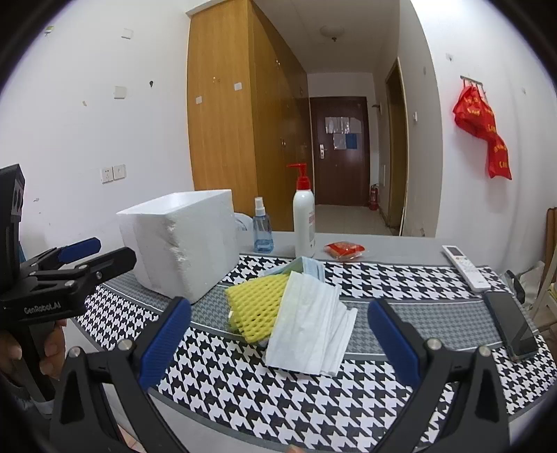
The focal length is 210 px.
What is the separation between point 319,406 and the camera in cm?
16.0

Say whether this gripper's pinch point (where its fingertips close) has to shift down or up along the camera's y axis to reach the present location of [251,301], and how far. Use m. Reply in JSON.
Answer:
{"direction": "down", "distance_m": 0.035}

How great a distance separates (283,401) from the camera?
17.1cm

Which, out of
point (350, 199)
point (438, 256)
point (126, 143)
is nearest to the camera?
point (438, 256)

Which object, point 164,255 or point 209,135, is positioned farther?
point 209,135

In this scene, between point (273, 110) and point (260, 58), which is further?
point (273, 110)

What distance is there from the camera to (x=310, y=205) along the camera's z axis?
1.365 ft

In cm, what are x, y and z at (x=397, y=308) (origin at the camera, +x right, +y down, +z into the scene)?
(18.3, 11.0, 27.9)

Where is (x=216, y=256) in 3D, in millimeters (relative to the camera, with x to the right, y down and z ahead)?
(-114, 36, 381)

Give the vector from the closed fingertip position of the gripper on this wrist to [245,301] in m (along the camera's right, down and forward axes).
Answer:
(-0.038, 0.034, 0.098)

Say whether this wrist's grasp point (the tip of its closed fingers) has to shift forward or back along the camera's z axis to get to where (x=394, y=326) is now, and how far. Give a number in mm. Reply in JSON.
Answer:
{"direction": "back", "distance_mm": 51}

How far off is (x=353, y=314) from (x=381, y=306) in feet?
0.68

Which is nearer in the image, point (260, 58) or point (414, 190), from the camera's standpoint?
point (260, 58)

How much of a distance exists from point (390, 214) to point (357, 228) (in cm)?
51.9

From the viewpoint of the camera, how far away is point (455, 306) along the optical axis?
248 mm

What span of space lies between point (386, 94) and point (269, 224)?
289.8 cm

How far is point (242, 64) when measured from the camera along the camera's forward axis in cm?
117.5

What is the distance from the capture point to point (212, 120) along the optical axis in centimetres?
141.6

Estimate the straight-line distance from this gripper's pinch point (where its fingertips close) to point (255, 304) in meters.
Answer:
0.11

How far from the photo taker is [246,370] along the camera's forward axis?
0.21 m

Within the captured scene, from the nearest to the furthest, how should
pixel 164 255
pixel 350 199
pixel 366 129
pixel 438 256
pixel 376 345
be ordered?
pixel 376 345 → pixel 164 255 → pixel 438 256 → pixel 366 129 → pixel 350 199

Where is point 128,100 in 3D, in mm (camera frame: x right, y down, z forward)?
(-953, -867, 893)

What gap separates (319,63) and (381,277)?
371.5 centimetres

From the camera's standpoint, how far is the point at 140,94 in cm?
96.0

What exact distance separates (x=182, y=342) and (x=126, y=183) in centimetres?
122.3

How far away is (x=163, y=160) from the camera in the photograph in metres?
1.32
